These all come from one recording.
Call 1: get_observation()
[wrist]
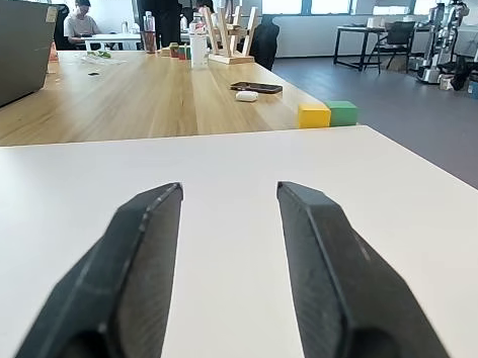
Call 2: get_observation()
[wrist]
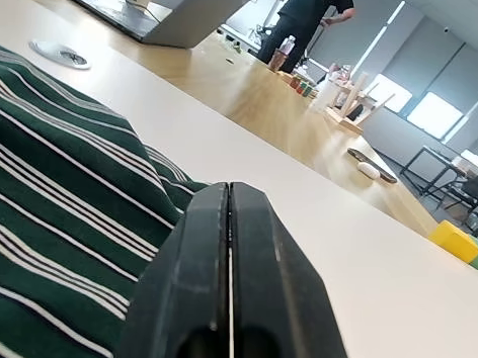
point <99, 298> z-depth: 131mm
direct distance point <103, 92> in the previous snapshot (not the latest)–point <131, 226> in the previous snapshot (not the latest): 836mm
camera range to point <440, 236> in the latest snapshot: 630mm
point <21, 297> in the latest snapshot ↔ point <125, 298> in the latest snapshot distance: 41mm
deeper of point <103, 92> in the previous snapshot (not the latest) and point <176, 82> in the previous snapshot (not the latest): point <176, 82> in the previous snapshot (not the latest)
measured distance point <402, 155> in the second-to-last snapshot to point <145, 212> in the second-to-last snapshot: 421mm
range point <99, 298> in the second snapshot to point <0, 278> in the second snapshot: 39mm
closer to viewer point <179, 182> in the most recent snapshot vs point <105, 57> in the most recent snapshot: point <179, 182> in the most recent snapshot
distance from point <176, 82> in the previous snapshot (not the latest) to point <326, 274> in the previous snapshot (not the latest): 945mm
